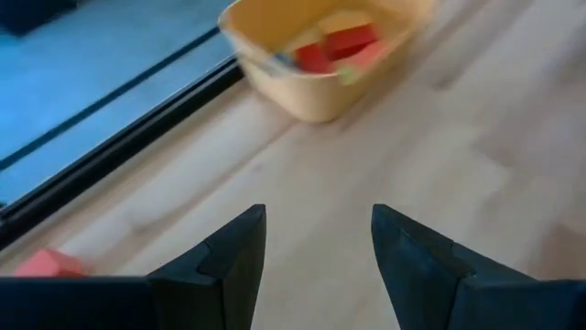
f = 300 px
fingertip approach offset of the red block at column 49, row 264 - 90mm
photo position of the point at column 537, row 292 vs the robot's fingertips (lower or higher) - lower
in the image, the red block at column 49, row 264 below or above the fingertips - below
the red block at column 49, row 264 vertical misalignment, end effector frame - down by 92mm
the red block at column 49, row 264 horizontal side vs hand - left
